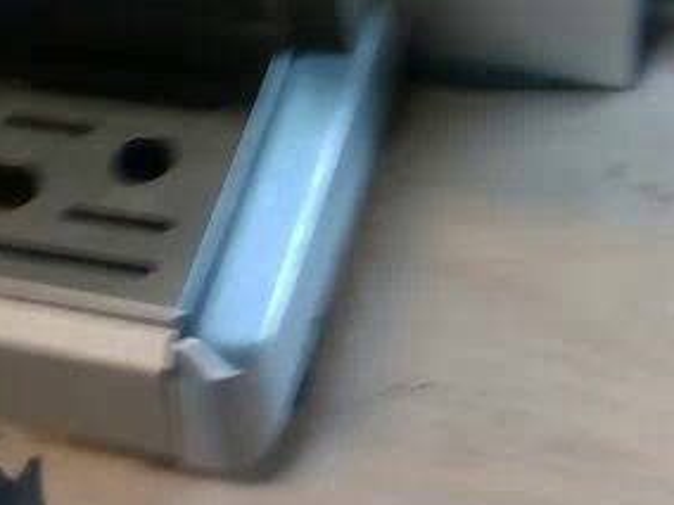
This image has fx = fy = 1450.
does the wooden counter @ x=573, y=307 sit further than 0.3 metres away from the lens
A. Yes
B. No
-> A
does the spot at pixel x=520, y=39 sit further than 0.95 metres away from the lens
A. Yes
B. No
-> B
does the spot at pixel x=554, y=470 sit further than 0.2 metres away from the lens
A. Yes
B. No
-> A
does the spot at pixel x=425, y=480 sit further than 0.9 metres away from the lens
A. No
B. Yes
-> A
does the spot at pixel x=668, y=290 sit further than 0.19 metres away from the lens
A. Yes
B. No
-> A
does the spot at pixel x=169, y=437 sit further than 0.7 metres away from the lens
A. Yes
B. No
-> B
